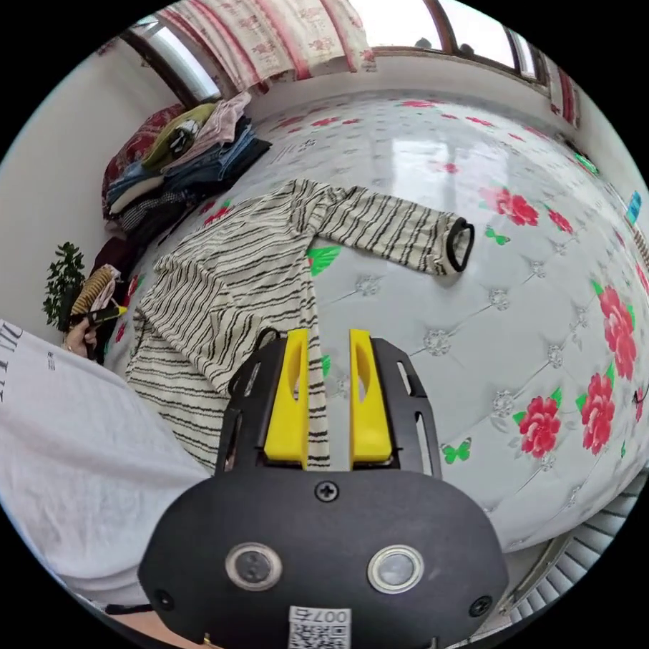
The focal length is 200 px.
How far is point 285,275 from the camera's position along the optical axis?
1.260 feet

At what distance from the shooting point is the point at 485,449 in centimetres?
19.3

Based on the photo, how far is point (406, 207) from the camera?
15.18 inches

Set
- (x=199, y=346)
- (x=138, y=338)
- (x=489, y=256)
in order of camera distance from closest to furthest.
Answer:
1. (x=489, y=256)
2. (x=199, y=346)
3. (x=138, y=338)

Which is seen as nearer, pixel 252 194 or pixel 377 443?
pixel 377 443

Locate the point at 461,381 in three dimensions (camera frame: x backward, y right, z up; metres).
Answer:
(-0.243, 0.196, -0.079)

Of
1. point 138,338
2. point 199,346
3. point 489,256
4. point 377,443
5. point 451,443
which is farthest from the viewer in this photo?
point 138,338

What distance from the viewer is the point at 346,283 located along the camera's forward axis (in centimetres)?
35.6

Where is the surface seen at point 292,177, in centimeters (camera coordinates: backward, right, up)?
(-60.6, -11.0, 52.0)

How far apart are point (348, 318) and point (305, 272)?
127 mm

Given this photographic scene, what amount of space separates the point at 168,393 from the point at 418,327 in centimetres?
54.4

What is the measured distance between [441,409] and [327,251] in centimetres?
34.9

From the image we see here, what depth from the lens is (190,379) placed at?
0.370 m

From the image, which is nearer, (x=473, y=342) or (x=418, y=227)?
(x=473, y=342)

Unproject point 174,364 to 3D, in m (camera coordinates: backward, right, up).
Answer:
(-0.404, -0.366, -0.093)

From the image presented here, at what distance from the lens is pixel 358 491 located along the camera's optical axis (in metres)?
0.042

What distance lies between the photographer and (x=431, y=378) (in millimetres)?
257

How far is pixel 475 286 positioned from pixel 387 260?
165 mm

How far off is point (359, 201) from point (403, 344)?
0.358 meters

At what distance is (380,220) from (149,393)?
71.9 centimetres

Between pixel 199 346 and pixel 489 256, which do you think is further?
pixel 199 346

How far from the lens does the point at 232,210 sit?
2.029 feet

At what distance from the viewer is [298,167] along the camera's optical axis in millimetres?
636
